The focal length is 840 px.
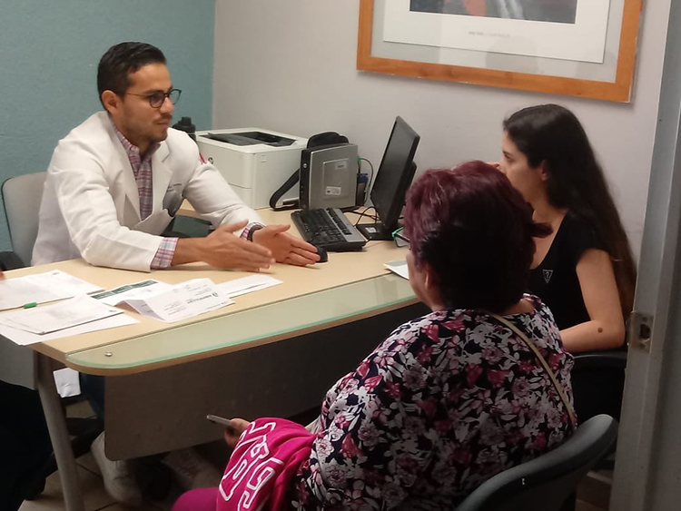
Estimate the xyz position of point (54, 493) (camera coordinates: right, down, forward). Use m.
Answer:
(-0.86, 0.71, 2.53)

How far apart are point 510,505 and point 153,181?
175cm

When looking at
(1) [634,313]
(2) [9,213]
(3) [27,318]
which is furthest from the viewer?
(2) [9,213]

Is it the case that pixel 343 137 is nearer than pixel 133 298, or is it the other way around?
pixel 133 298

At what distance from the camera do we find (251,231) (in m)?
2.57

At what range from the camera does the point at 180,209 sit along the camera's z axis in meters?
3.03

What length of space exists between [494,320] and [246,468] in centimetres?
49

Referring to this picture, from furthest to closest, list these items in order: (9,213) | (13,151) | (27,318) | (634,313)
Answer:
(13,151), (9,213), (27,318), (634,313)

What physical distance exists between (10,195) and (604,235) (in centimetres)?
174

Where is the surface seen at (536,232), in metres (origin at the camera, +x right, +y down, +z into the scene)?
(0.31, -0.04, 1.35)

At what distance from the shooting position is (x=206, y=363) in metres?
2.31

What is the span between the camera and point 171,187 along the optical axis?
274 centimetres

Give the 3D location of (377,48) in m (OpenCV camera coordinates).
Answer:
(0.13, -0.75, 3.08)

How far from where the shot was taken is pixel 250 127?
3584mm

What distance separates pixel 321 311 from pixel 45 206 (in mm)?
1001

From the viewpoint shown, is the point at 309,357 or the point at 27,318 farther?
the point at 309,357

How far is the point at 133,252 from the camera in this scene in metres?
2.30

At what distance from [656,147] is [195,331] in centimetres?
103

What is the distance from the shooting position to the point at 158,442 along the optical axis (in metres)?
2.23

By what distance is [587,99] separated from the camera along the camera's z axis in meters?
2.60

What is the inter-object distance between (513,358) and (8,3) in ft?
8.01

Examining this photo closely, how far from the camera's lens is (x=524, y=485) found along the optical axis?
1.18m

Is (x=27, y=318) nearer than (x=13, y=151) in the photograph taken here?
Yes
